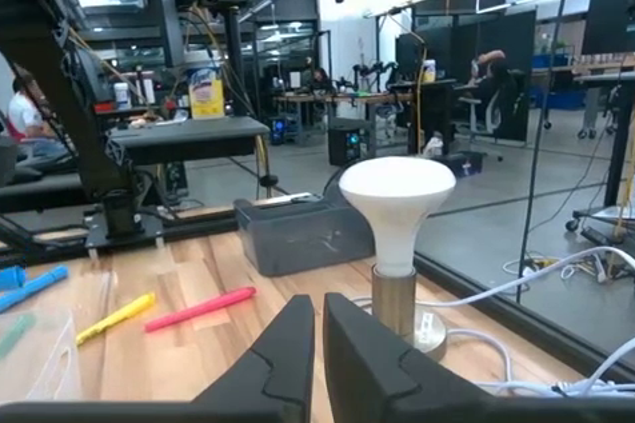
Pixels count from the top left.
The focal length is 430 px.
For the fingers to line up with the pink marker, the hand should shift 5cm to the left.
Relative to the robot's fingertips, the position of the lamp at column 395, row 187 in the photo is higher.
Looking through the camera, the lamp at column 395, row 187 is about 34cm away.
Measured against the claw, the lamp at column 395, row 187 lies right.
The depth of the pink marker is 53cm.
